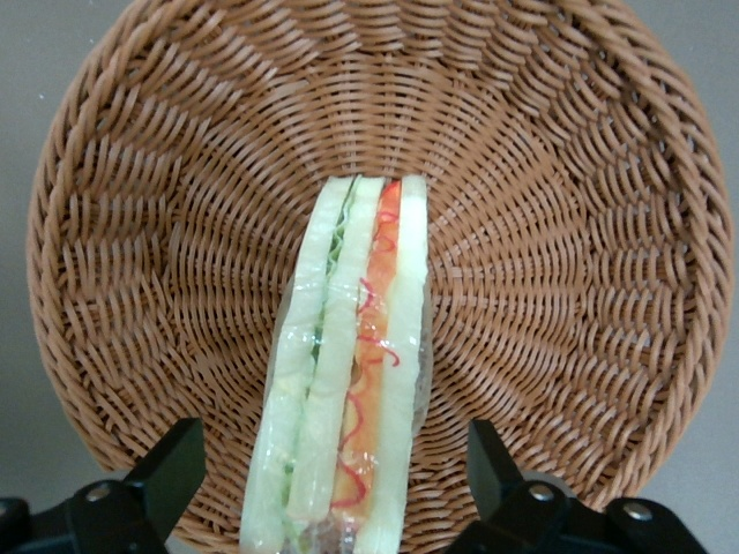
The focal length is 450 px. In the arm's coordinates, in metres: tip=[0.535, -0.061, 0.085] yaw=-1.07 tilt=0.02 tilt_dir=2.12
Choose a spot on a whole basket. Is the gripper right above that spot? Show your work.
Whole basket: at (555, 132)
Spot straight below the gripper: (339, 426)
Offset right in the image ≈ 0.097 m
Offset up in the image ≈ 0.112 m
Image right, in the arm's axes = (cos(yaw), sin(yaw)) = (cos(-1.07), sin(-1.07)) = (0.480, -0.877)
Image up, in the arm's axes = (-sin(yaw), cos(yaw)) = (0.877, 0.480)
Move = offset right × image right + offset up × image up = 0.097 × (0.480, -0.877) + 0.112 × (0.877, 0.480) = (0.145, -0.031) m
New position = tip + move = (0.535, -0.061) + (0.145, -0.031) = (0.680, -0.092) m
Distance to move = √(0.145² + (-0.031)²) = 0.148 m
Lined up (within 0.02 m)? 0.148 ≥ 0.02, so no
